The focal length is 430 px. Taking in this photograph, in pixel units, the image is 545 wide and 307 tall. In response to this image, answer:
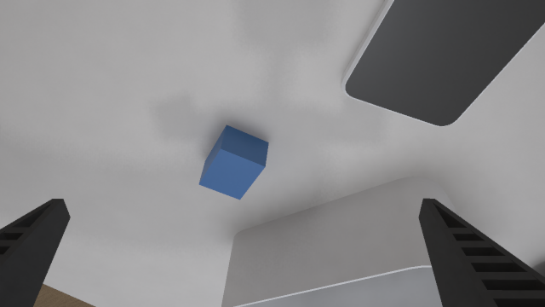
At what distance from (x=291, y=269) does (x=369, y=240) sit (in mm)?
64

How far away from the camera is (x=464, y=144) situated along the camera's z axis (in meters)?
0.283

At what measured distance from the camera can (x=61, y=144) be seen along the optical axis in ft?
1.054

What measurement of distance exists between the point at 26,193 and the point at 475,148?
1.185 ft

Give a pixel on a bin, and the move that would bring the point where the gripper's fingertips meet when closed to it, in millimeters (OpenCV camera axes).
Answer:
(340,253), offset (55, 57, 198)

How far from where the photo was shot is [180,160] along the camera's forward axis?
322 millimetres

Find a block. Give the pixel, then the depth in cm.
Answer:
(234, 163), 28.4 cm

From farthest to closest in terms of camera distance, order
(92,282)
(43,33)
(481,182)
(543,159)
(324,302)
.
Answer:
(92,282), (324,302), (481,182), (543,159), (43,33)

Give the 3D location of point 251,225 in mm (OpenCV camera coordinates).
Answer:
(-18, 63, 376)

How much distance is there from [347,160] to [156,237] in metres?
0.206

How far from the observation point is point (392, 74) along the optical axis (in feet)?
0.784

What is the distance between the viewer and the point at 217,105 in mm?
279

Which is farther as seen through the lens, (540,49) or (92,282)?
(92,282)

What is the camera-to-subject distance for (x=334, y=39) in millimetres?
236

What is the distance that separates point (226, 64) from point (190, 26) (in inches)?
1.19

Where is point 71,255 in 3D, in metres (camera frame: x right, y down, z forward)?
(-0.209, 0.106, 0.448)

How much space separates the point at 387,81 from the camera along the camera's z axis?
0.796 ft

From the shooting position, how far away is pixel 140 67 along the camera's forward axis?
26.2 centimetres

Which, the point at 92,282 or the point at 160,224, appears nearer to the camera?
the point at 160,224
